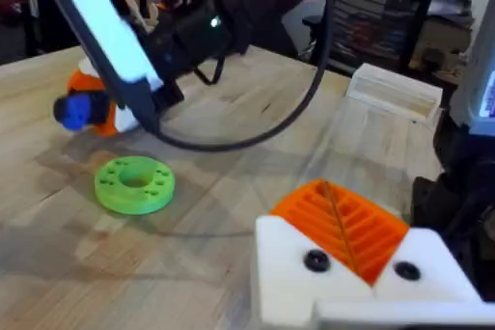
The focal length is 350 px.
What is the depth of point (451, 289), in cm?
10.5
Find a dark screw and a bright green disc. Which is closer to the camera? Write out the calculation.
Dark screw: at (316, 259), depth ≈ 11.4 cm
Bright green disc: at (134, 179), depth ≈ 42.9 cm
Comparison: 11.4 < 42.9
Closer: dark screw
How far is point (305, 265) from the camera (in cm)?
11.1
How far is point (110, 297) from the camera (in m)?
0.309
